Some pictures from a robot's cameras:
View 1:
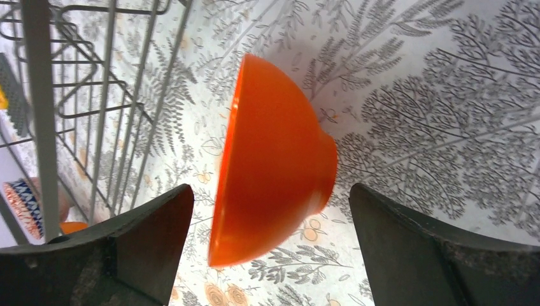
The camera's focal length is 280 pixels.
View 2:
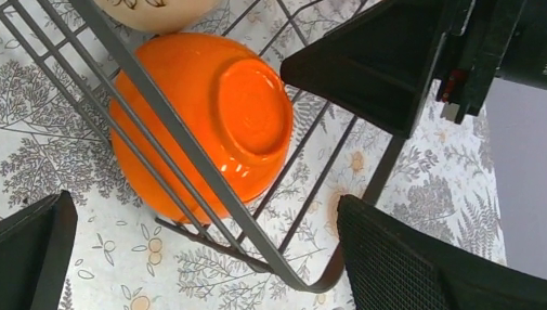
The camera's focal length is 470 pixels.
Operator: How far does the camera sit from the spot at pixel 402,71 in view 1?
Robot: 13.8 cm
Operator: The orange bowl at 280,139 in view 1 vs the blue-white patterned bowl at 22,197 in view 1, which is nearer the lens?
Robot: the orange bowl
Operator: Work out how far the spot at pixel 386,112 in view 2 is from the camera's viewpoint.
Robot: 23.2 cm
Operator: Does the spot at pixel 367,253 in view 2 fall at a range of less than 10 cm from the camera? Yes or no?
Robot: no
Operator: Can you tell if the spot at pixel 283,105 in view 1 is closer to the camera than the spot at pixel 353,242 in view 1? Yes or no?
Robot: yes
